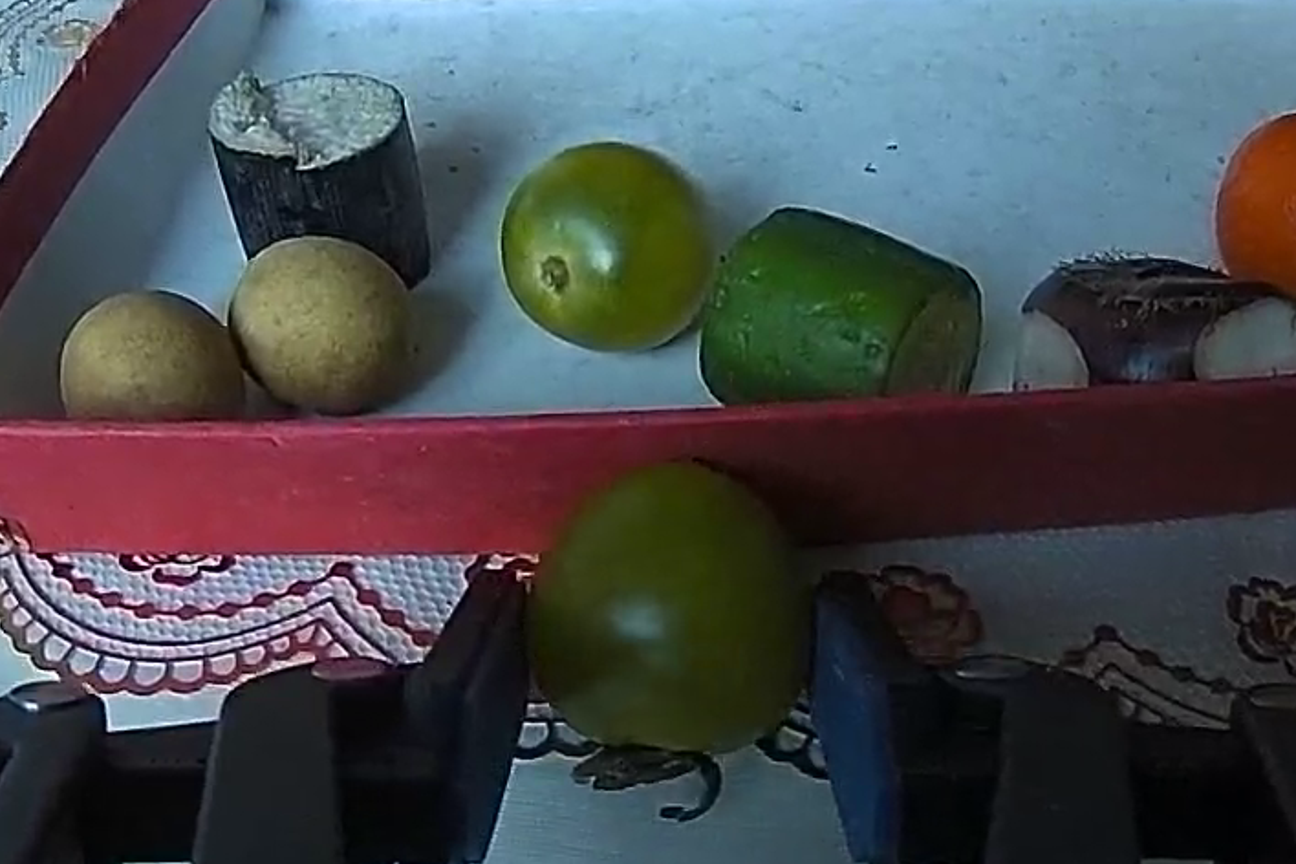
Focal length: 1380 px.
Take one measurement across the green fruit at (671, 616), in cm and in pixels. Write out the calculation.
Real size ≈ 3.3 cm
Opposite edges: (668, 752), (675, 465)
Apparent size = √((675 − 668)² + (752 − 465)²) = 287 px
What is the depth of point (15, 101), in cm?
30.6
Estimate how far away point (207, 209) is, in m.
0.259
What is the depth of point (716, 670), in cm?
14.1
